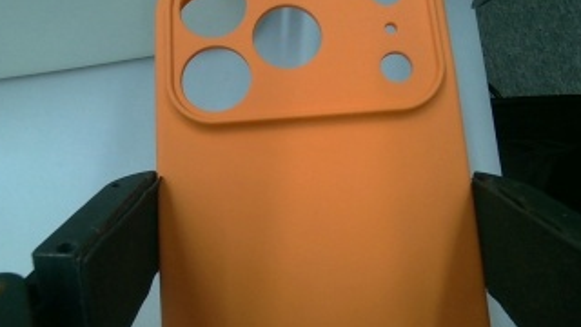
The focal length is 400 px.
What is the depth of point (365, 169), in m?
0.085
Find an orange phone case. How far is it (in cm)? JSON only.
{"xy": [322, 284], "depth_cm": 8.2}
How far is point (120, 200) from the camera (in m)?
0.076
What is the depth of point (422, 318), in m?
0.081
